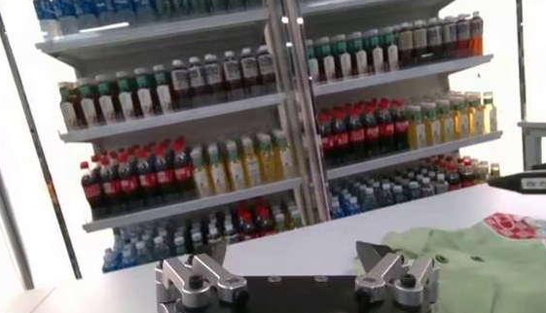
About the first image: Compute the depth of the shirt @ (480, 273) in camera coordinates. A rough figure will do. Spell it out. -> Thirty-five centimetres
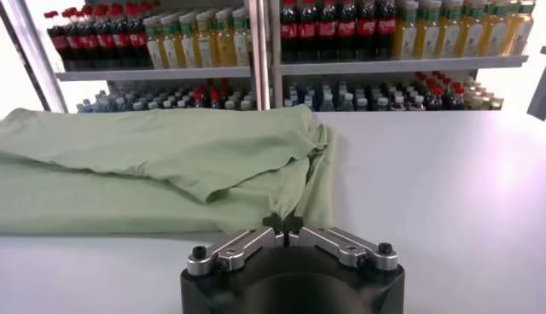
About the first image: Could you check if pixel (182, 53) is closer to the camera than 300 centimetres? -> Yes
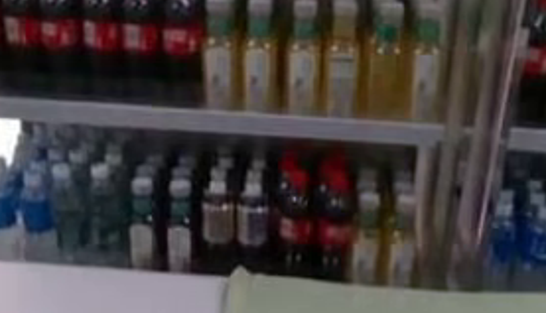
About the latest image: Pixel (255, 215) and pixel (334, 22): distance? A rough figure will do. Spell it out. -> Thirty-seven centimetres
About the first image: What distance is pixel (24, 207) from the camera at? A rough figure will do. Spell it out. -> One hundred eighty centimetres
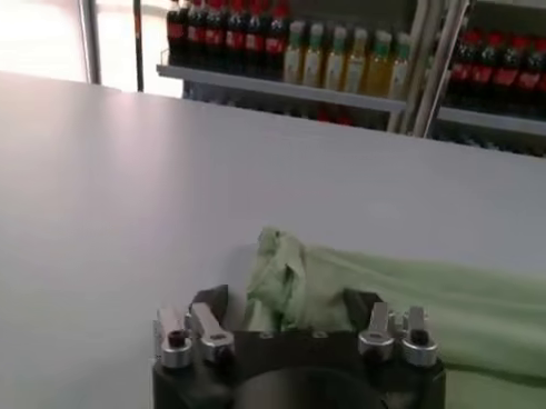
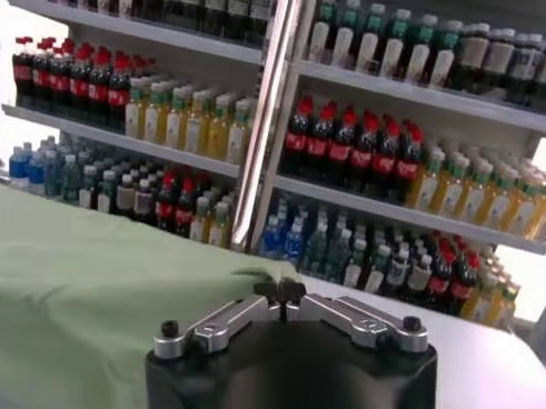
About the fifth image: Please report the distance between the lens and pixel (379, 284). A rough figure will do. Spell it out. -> One hundred twenty-five centimetres
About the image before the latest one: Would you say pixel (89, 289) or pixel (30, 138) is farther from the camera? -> Pixel (30, 138)
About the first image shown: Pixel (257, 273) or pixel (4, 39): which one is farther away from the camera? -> Pixel (4, 39)
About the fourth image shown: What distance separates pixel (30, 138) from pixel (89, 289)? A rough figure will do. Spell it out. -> Twenty-nine centimetres
